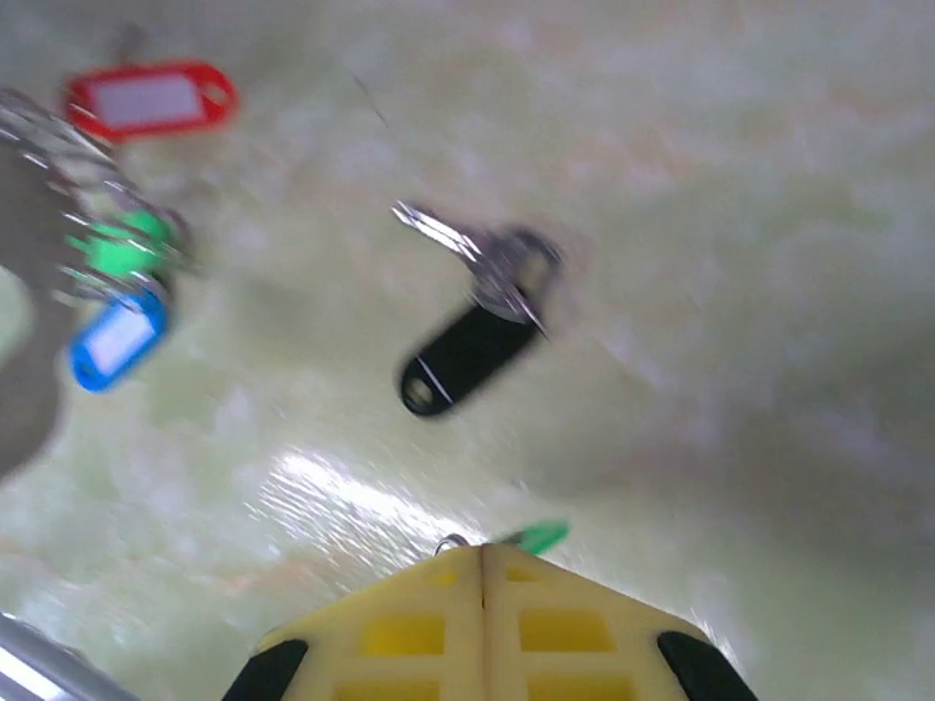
Say whether the red-tagged key @ (167,98) is left of the gripper. Answer yes or no. Answer: yes
How far the fingers are from the blue tag @ (132,324)? Answer: about 16.8 centimeters
How much does the wrist need to advance for the fingertips to be even with the red-tagged key @ (167,98)? Answer: about 13.7 centimeters
